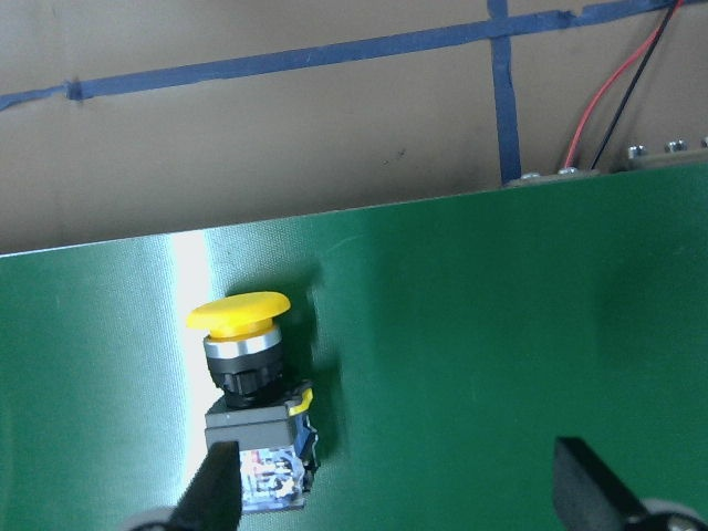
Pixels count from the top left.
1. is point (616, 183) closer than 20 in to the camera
yes
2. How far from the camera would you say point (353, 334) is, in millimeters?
210 mm
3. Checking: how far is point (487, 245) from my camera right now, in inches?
7.9 in
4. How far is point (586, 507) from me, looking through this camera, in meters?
0.123 m
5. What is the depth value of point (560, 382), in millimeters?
201 mm
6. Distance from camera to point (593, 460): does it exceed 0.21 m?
no
